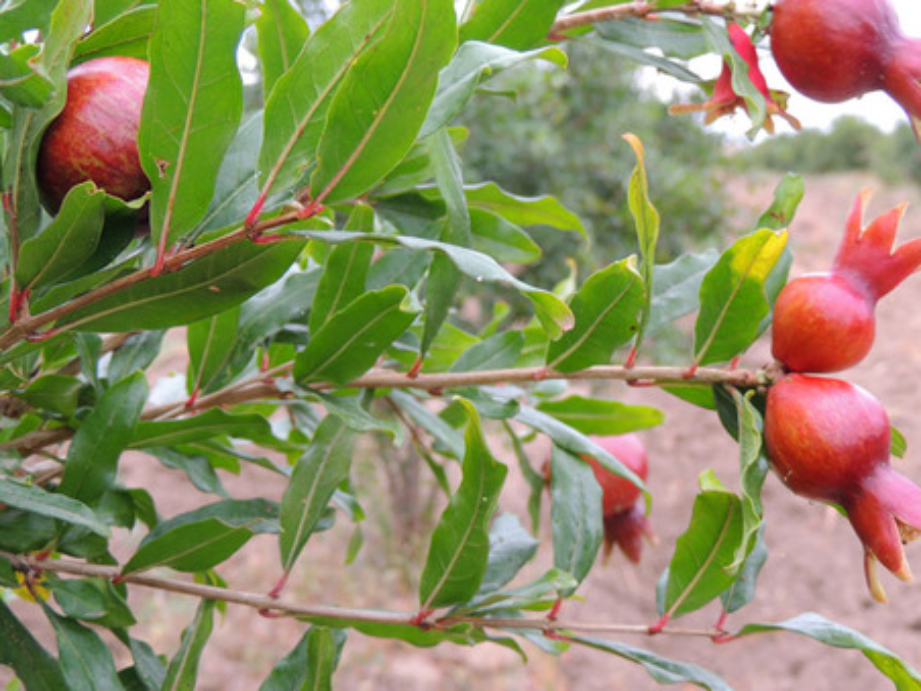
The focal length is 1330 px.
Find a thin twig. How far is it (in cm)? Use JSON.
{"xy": [329, 610], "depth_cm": 34.7}
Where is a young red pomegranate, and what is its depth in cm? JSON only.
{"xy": [850, 467], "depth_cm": 29.4}
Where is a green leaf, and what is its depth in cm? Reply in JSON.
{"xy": [190, 96], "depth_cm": 27.1}
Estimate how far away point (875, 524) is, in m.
0.295
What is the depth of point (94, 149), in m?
0.281
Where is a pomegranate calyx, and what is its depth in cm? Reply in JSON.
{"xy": [732, 96], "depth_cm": 34.8}
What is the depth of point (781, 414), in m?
0.301
